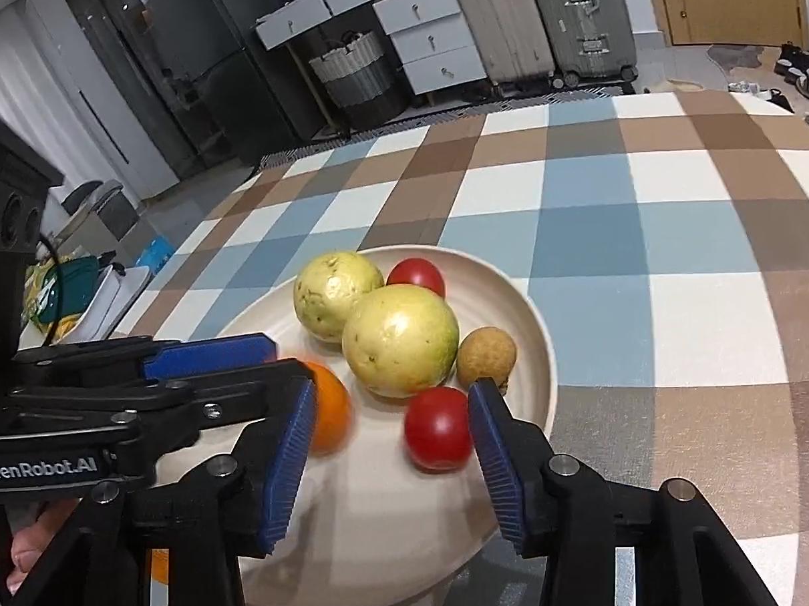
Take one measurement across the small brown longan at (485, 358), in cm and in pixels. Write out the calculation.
Real size ≈ 2.5 cm
Edge pixels: (457, 354), (516, 363)
Size in pixels = √((516 - 457)² + (363 - 354)²) = 60 px
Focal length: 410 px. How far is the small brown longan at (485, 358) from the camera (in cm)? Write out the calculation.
Distance from the camera = focal length · real size / size in pixels = 410 · 2.5 / 60 = 17.1 cm
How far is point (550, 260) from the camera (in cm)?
22.1
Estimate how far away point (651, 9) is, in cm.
137.3
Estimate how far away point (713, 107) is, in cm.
25.9
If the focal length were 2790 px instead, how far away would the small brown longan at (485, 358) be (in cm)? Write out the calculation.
Distance from the camera = focal length · real size / size in pixels = 2790 · 2.5 / 60 = 116.2 cm
